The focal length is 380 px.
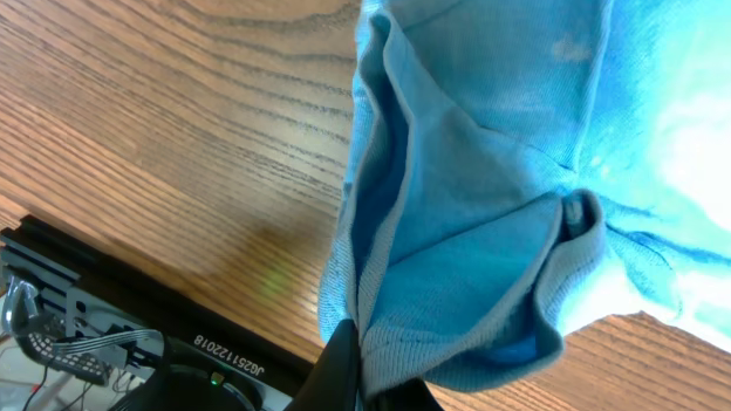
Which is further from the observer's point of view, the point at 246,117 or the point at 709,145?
the point at 246,117

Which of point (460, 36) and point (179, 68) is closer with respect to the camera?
point (460, 36)

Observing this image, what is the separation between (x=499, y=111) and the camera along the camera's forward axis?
0.440ft

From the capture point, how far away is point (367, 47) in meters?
0.132

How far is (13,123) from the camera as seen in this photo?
0.644ft

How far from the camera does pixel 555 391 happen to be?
212 mm

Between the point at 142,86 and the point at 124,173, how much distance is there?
0.180 feet

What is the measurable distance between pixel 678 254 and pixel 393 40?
0.437 feet

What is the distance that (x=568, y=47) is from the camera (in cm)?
12.1

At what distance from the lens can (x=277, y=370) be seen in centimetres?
23.6

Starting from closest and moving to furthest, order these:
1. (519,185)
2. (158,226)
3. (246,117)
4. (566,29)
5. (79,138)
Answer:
(566,29) → (519,185) → (246,117) → (79,138) → (158,226)

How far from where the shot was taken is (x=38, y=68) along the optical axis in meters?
0.174

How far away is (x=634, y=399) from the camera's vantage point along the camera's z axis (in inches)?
7.95

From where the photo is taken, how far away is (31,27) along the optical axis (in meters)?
0.163

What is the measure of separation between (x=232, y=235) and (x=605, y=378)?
21.2 centimetres

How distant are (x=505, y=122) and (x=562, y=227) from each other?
4.4 centimetres

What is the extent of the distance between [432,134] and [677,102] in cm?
7.9

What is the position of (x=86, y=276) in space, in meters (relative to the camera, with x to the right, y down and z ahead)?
(-0.160, 0.041, 0.216)

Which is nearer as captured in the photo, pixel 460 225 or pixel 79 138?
pixel 460 225

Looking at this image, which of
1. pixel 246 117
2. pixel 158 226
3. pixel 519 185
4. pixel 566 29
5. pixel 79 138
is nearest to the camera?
pixel 566 29

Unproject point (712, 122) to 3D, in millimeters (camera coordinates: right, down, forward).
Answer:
(113, -27, 122)

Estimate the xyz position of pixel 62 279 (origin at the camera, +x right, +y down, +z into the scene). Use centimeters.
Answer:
(-17.5, 4.3, 21.9)

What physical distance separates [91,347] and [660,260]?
323 millimetres
